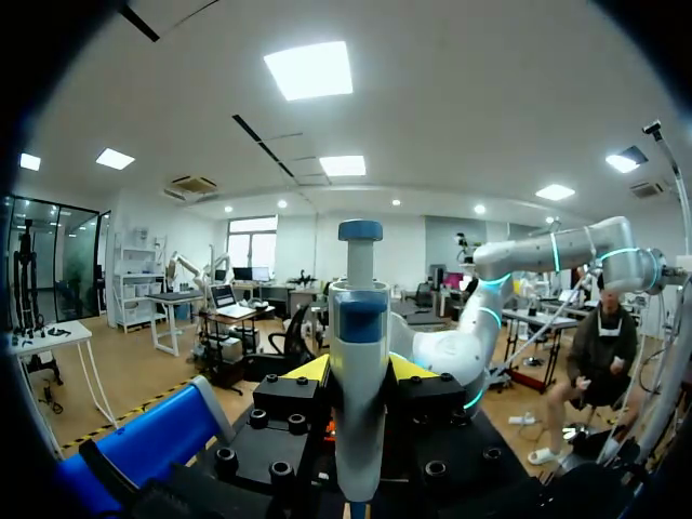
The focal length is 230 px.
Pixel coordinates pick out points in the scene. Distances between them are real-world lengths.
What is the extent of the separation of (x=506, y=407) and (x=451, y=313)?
319.5 centimetres

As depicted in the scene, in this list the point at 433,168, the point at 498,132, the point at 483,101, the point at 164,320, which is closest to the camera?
the point at 483,101

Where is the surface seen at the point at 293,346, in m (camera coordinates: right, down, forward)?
(-0.456, 0.544, 1.534)

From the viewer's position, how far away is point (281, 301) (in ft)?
16.664

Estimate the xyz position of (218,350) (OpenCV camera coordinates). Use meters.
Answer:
(-1.278, 0.743, 1.747)

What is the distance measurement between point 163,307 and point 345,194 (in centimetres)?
439.3

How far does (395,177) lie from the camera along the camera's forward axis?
3.422 m

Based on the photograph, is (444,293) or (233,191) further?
(444,293)

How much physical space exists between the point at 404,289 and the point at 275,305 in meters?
3.065

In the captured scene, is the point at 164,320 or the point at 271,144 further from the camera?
the point at 164,320

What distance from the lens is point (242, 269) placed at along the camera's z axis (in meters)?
5.463

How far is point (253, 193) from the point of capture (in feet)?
12.440

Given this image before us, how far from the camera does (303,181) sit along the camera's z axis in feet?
11.780

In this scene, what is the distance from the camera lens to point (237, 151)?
7.688 feet

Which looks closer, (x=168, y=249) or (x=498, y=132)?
(x=498, y=132)

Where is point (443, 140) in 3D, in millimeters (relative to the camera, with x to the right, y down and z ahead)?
(975, -1475, 2165)

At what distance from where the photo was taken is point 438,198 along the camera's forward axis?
405.8 cm

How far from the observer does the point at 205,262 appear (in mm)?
5025

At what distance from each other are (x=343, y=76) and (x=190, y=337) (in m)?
3.929

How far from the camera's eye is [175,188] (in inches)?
119.21

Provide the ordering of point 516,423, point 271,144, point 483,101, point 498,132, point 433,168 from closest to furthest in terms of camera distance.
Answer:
point 516,423
point 483,101
point 498,132
point 271,144
point 433,168

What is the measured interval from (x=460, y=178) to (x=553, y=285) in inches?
125.22

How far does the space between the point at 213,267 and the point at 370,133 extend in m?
2.566
